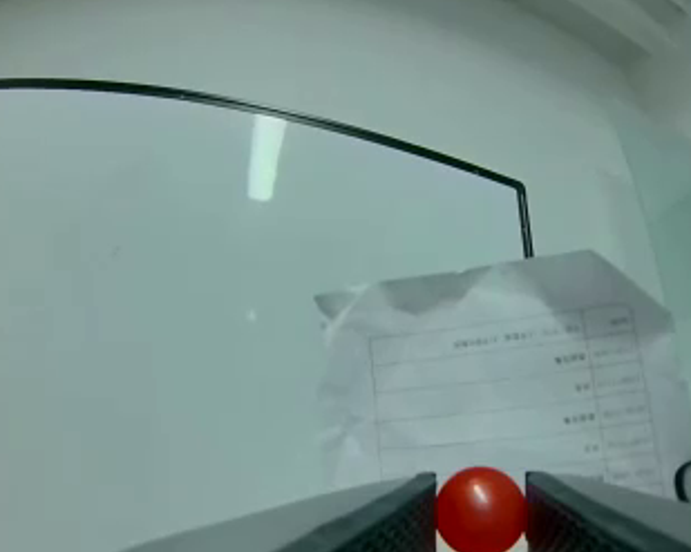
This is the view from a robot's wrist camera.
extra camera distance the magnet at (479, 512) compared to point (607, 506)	0.03 m
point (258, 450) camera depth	0.33 m
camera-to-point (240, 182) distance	0.44 m
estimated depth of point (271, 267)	0.40 m
